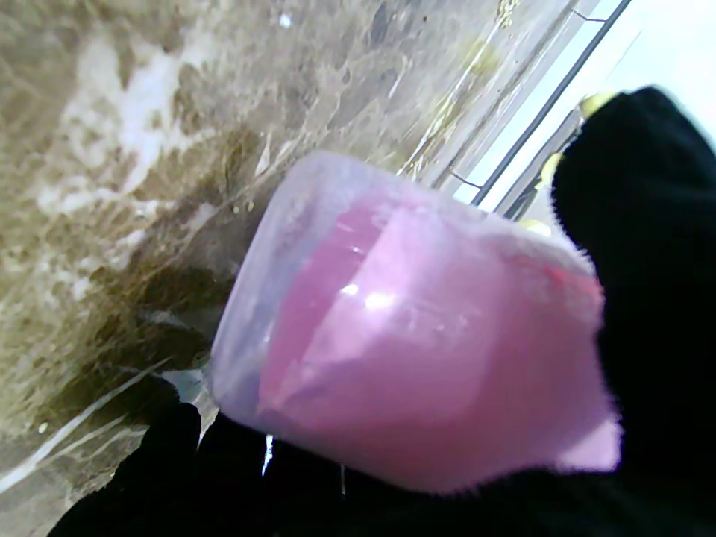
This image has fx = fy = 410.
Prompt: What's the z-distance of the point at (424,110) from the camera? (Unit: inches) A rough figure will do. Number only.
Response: 8

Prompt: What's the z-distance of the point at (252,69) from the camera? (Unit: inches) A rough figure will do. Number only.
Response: 4

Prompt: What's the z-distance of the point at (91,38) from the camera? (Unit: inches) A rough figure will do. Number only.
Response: 2

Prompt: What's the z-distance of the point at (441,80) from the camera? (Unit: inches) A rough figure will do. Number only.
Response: 8

